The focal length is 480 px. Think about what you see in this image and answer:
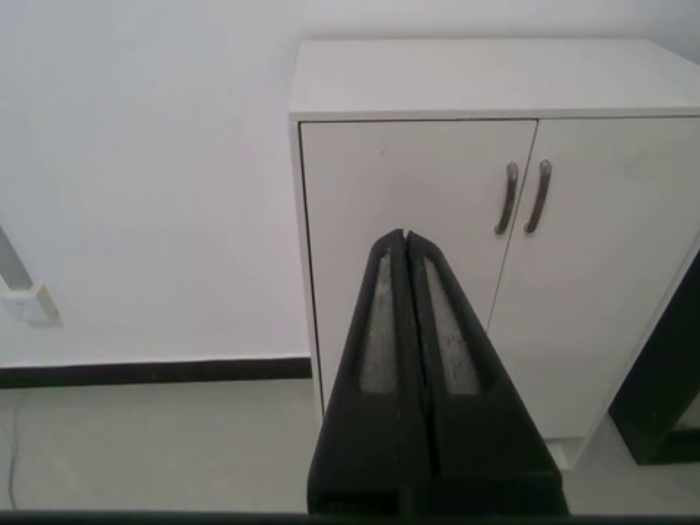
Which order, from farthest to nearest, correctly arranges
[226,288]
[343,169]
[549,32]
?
1. [226,288]
2. [549,32]
3. [343,169]

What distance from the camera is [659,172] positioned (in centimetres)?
56.6

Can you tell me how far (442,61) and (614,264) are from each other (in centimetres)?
36.4

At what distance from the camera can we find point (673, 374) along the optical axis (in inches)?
35.51

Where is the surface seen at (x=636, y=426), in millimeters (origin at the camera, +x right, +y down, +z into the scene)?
(631, 361, 1028)

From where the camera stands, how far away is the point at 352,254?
61.1cm

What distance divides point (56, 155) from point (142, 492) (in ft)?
2.30

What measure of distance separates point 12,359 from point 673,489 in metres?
1.55

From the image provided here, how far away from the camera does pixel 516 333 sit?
737 millimetres

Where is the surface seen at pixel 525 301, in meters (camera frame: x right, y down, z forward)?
(0.257, 0.056, 0.691)

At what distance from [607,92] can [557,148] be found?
0.294 feet

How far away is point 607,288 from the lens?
685 mm

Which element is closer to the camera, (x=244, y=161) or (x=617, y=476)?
(x=244, y=161)

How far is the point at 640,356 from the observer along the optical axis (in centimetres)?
98.7

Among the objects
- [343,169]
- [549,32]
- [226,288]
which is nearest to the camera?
[343,169]

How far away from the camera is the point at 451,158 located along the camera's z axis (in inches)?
21.11

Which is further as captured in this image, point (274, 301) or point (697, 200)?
point (274, 301)

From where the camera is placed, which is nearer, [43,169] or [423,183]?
[423,183]

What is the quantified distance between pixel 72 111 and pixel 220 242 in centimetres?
32.8

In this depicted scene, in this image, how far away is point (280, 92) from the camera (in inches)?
30.35

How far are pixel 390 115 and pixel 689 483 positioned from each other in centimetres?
112.7

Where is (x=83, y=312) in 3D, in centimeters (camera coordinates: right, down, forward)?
(-57.9, 11.0, 106.4)

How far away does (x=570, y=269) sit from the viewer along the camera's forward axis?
25.81 inches
